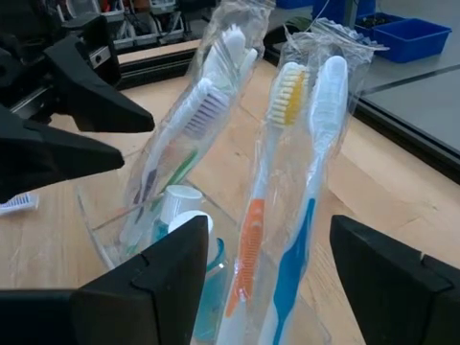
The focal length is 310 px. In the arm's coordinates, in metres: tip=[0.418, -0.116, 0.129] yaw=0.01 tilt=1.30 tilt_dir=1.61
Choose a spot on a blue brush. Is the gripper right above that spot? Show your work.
Blue brush: at (296, 251)
Where the gripper would land: (272, 307)
Offset right in the picture ≈ 0.011 m
Offset up in the picture ≈ 0.012 m
Picture right, in the arm's axes = (cos(yaw), sin(yaw)) = (cos(0.01), sin(0.01)) = (1.000, 0.010)
Picture up, in the arm's axes = (-sin(yaw), cos(yaw)) = (-0.010, 1.000)
Move = offset right × picture right + offset up × picture up = 0.011 × (1.000, 0.010) + 0.012 × (-0.010, 1.000) = (0.011, 0.012) m
Target = tip + move = (0.418, -0.116) + (0.011, 0.012) = (0.429, -0.104) m
Distance to move = √(0.011² + 0.012²) = 0.016 m
Lined up (within 0.02 m)? 0.016 < 0.02, so yes
